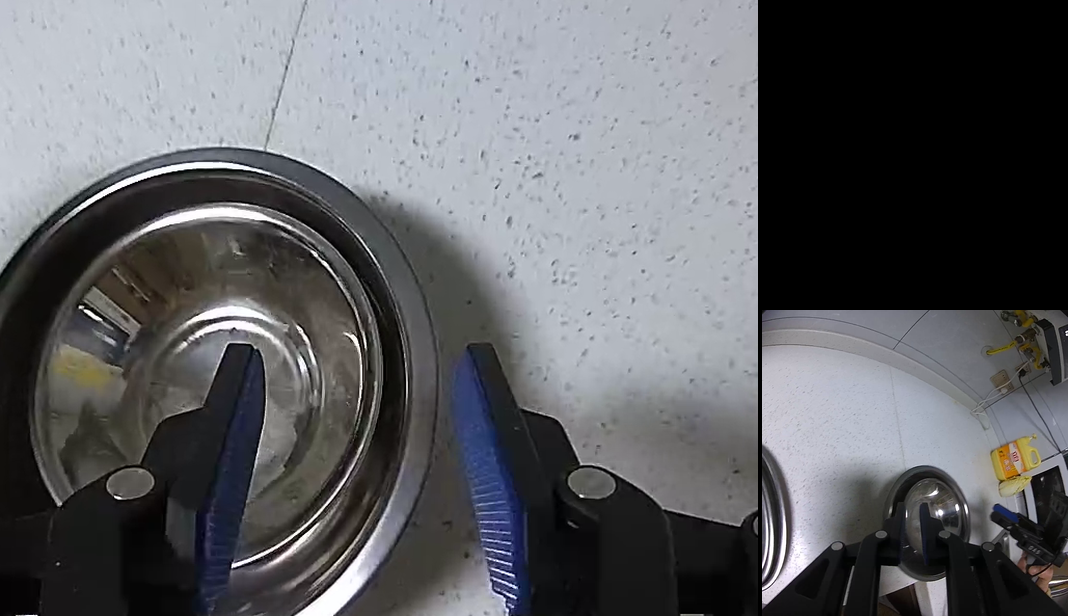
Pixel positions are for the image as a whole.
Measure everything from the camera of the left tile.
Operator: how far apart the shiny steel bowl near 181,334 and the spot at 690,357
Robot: About 0.187 m apart.
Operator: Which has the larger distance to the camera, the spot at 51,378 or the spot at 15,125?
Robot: The spot at 15,125, I'd say.
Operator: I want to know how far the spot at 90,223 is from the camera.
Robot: Somewhere near 0.215 m.
